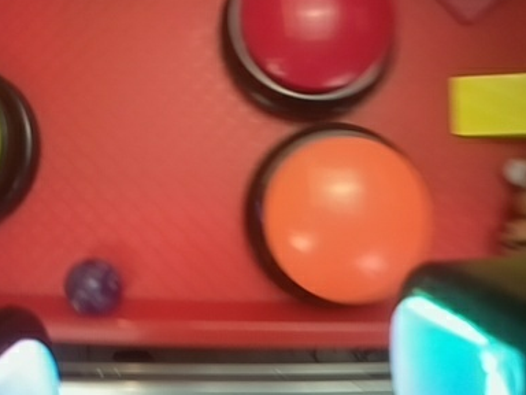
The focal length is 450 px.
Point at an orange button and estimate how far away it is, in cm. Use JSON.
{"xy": [345, 200], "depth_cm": 19.9}
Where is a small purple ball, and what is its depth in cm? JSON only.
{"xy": [92, 285], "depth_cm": 20.9}
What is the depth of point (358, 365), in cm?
21.6
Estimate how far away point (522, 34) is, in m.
0.235
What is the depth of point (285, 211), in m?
0.202
